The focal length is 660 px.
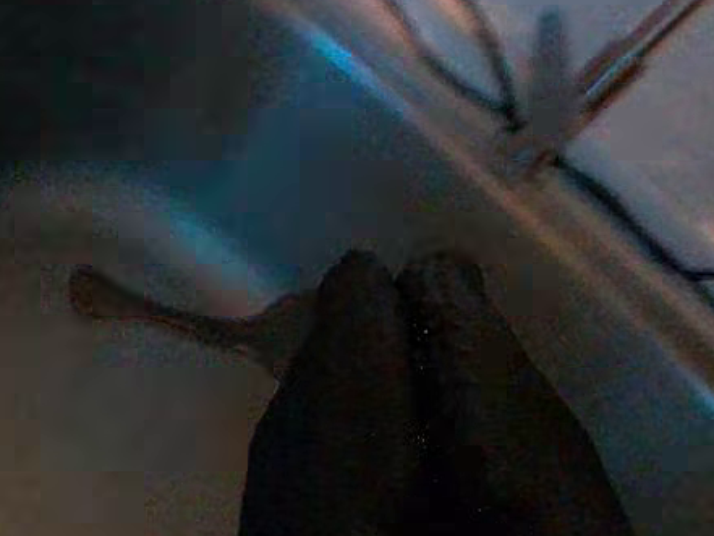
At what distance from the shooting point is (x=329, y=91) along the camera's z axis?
1.225 ft

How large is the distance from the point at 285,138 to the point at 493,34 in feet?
0.506

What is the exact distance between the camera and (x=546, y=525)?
0.188 feet

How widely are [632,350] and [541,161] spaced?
0.129 meters

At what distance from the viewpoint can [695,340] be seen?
0.412 metres

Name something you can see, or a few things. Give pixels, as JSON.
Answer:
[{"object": "grey spoon", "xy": [156, 310]}]

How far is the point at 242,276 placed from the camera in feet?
1.412

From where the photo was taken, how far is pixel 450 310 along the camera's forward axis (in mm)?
79

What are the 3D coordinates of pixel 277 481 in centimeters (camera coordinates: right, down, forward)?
(-0.7, 2.0, 6.2)

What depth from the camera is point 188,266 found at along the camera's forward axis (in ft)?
1.383

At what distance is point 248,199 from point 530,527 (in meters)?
0.374

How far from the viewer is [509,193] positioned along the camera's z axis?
0.382m

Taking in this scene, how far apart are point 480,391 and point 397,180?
32.7 cm

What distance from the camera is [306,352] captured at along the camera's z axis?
71 millimetres

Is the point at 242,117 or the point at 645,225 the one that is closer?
the point at 242,117

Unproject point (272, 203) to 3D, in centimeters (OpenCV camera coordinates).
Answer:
(-5.4, -4.2, 41.3)

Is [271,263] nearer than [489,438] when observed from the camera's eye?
No

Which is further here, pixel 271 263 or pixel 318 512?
pixel 271 263
